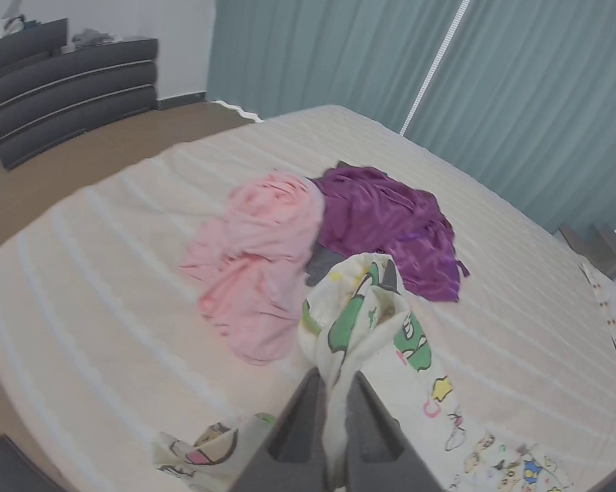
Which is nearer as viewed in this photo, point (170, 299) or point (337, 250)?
point (170, 299)

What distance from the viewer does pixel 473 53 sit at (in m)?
0.853

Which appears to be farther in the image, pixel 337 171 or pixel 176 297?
pixel 337 171

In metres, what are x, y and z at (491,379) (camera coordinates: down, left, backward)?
(0.225, -0.297, -0.293)

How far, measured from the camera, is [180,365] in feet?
0.762

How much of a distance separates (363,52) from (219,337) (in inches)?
61.41

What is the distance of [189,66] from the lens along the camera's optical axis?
1507mm

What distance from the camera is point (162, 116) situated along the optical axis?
1467mm

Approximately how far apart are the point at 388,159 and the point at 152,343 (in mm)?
826

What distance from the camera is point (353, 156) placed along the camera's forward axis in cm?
70.8

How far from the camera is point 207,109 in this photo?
5.526 ft

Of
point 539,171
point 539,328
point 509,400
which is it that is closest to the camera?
point 509,400

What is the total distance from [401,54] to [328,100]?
1.771ft

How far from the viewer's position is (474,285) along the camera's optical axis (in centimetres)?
44.1

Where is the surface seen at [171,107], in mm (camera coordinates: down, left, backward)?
(-1100, 1116, -1634)

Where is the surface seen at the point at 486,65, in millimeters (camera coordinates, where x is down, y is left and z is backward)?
(-971, -916, -851)

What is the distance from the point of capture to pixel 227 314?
0.251 m

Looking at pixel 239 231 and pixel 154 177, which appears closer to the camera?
pixel 239 231

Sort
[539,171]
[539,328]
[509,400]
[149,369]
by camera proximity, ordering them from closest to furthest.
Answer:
[149,369], [509,400], [539,328], [539,171]

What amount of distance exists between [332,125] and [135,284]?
0.853 m

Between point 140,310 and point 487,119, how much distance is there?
5.312 ft

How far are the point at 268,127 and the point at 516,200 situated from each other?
149.3 cm

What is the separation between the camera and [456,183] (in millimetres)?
844
